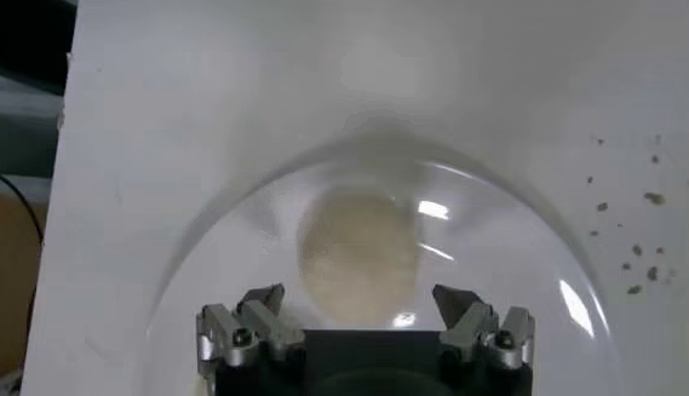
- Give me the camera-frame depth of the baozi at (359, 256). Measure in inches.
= 11.1
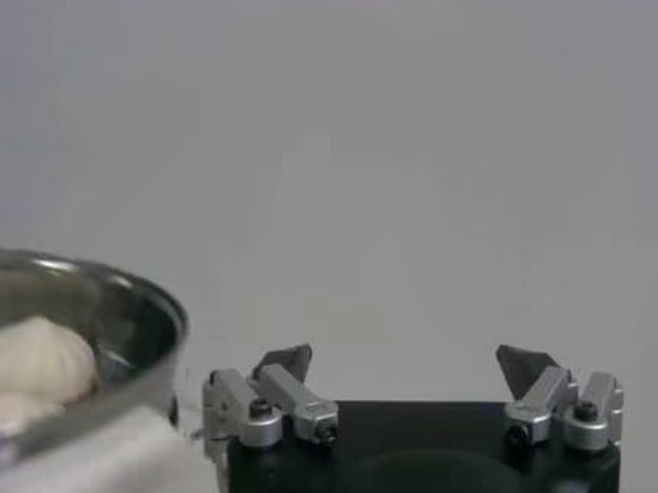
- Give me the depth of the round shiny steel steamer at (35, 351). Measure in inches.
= 14.2
